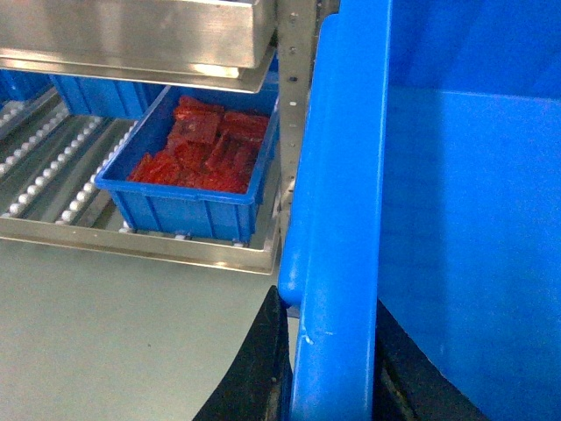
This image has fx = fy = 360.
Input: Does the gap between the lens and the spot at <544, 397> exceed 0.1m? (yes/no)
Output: Yes
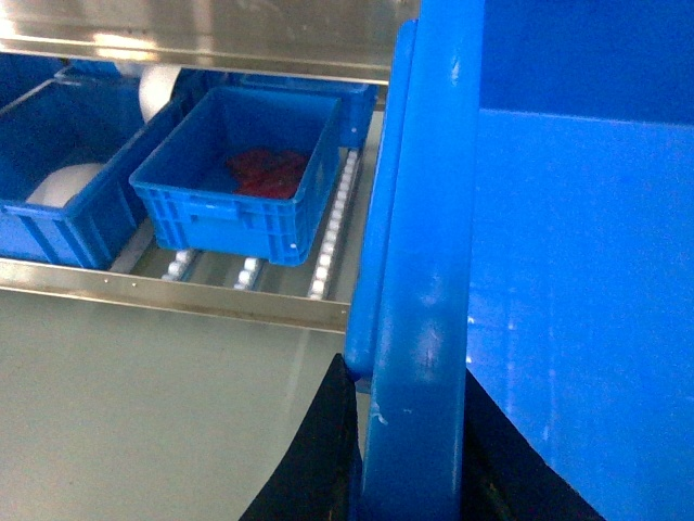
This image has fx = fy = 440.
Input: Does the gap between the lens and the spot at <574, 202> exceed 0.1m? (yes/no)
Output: Yes
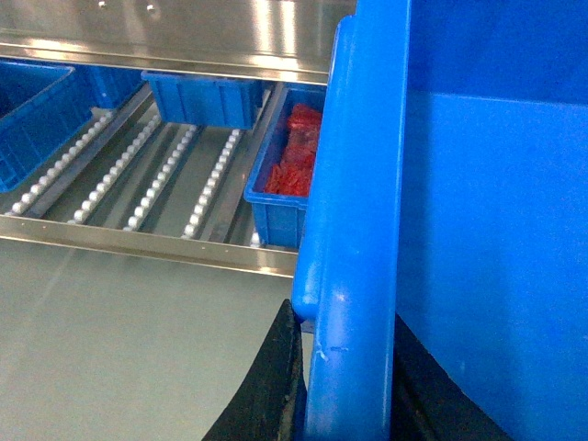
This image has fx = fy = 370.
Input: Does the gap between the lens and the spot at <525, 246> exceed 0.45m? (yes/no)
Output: No
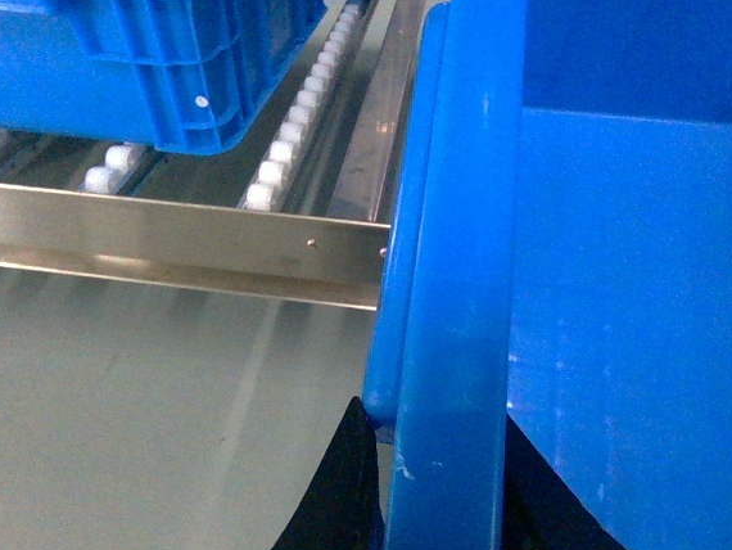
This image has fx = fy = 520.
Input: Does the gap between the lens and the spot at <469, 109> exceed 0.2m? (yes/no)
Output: No
